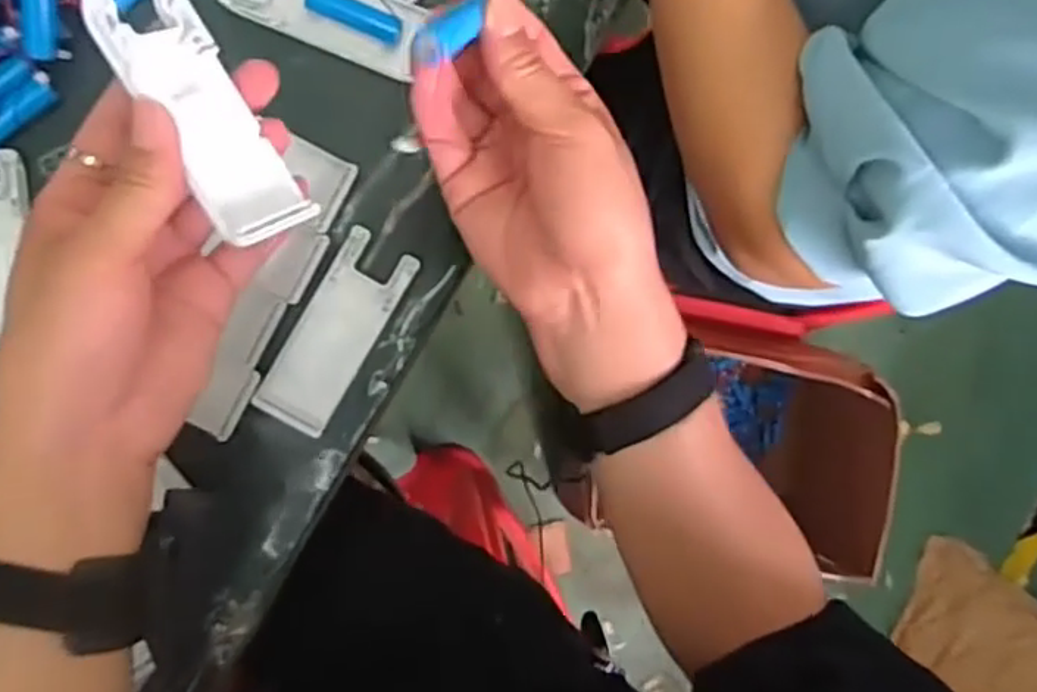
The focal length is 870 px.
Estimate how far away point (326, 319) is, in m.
0.446
